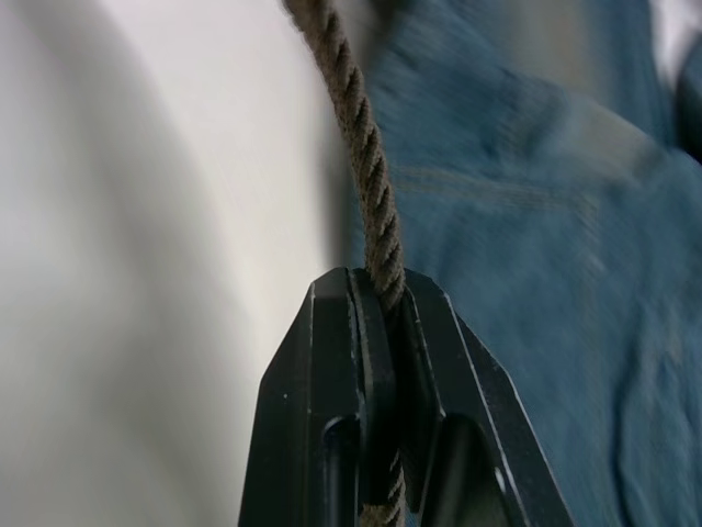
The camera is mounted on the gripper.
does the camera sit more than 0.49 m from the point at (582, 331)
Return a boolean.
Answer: False
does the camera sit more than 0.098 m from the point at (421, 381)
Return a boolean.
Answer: False
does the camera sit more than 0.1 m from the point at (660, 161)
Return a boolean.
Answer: True
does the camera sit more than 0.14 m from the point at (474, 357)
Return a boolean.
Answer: False
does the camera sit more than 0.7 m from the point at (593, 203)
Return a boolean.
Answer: False
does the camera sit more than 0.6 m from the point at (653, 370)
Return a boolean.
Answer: False
